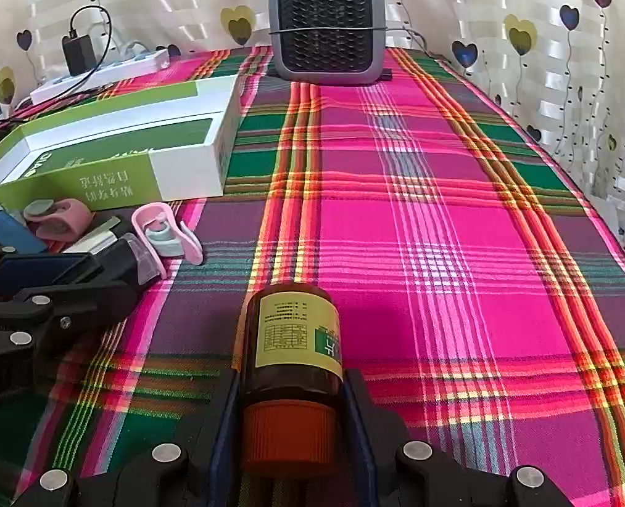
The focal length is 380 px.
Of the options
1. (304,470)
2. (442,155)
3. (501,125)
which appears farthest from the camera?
(501,125)

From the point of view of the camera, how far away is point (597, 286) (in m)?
0.159

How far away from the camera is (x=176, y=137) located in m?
0.283

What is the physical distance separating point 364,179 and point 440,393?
142mm

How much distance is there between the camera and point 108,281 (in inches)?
5.57

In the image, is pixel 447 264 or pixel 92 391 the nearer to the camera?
pixel 92 391

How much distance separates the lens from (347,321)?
149 millimetres

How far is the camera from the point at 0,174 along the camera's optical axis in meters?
0.267

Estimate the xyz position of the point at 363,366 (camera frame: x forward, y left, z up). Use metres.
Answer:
(0.133, -0.019, -0.041)

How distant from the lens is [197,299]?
0.522 feet

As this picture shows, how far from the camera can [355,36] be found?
0.334m

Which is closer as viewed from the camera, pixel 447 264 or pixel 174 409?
pixel 174 409

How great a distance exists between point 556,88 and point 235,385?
73.5 cm

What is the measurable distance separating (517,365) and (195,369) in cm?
12.6

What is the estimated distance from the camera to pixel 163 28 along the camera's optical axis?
54.3 cm

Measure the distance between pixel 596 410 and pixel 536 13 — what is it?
659 millimetres

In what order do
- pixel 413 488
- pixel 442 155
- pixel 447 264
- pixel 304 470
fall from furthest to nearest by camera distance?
pixel 442 155 > pixel 447 264 > pixel 304 470 > pixel 413 488

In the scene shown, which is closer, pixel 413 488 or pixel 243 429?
pixel 413 488

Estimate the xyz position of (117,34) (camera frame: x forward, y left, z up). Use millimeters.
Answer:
(539, 341, 408)

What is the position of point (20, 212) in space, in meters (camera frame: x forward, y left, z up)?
(0.203, 0.198, 0.033)

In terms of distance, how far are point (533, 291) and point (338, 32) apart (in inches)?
11.98

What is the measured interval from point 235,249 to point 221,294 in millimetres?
30

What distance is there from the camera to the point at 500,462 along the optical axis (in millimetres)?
102
